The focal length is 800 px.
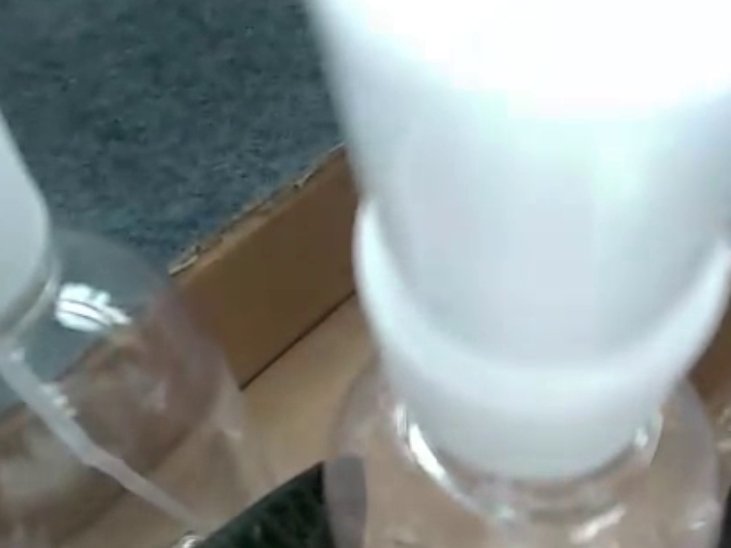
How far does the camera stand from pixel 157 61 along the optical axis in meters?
0.281

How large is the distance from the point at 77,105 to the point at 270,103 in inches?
2.46

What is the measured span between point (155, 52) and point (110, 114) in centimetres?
3.2

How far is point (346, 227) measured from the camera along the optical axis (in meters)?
0.191

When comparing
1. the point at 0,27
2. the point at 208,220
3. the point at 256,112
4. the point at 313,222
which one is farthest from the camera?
the point at 0,27

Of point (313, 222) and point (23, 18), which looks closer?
point (313, 222)

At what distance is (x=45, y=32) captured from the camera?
298 millimetres

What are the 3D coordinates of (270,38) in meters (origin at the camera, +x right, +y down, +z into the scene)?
(-0.032, -0.080, 0.284)

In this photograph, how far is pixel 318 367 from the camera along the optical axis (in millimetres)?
192

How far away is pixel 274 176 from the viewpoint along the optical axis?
0.239 metres

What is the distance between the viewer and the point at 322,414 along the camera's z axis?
0.184 m

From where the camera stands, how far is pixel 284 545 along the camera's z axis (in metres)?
0.098

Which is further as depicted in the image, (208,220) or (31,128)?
(31,128)

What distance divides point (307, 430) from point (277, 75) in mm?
134

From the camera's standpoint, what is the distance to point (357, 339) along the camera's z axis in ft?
0.644

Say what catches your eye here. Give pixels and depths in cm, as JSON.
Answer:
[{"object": "cardboard box", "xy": [270, 256], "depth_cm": 17.7}]

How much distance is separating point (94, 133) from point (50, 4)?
0.080m

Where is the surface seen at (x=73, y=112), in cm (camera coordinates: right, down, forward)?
(-9.2, -5.1, 26.8)
